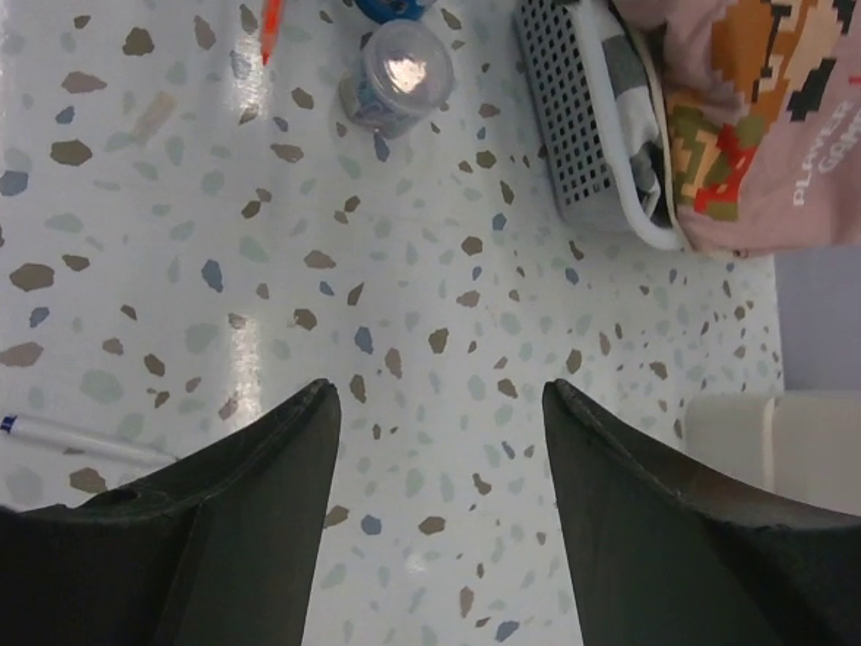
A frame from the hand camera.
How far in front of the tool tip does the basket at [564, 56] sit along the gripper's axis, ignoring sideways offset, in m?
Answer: Approx. 0.328 meters.
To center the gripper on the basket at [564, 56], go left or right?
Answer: Right for the basket at [564, 56].
